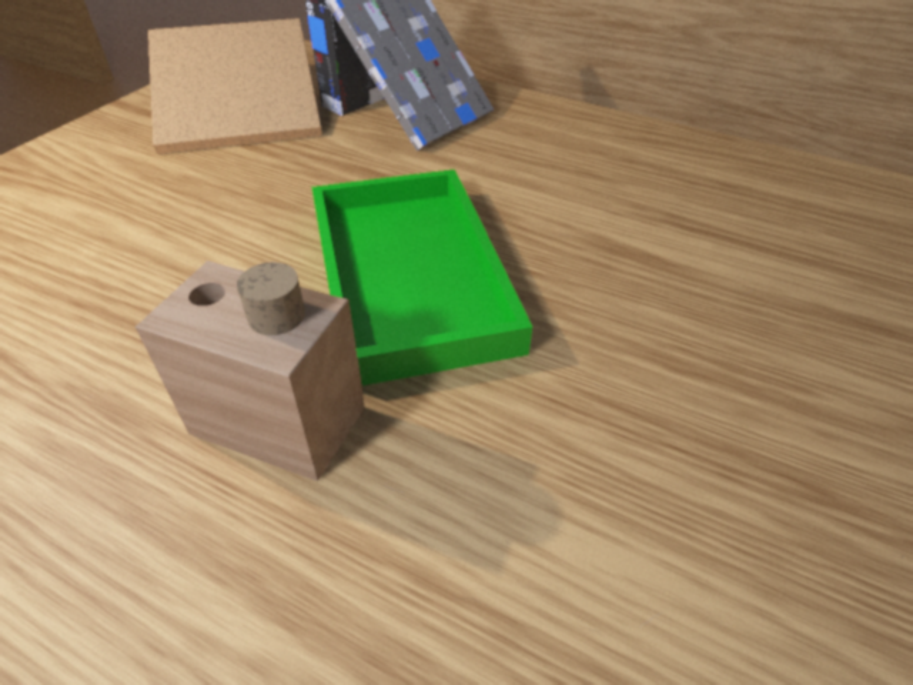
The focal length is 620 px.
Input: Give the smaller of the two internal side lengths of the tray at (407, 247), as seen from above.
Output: Approx. 95 mm.
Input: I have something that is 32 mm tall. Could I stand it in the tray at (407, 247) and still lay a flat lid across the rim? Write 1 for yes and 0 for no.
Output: 0
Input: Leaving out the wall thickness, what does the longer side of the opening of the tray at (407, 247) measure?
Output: Approx. 165 mm.
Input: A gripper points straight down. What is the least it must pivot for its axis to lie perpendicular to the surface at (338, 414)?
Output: Approx. 90°.
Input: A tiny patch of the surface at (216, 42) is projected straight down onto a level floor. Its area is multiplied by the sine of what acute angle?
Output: Approx. 72°.
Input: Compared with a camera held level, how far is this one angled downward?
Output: Approx. 45°.
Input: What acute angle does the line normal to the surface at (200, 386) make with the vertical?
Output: Approx. 90°.
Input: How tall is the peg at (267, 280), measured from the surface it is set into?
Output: Approx. 20 mm.
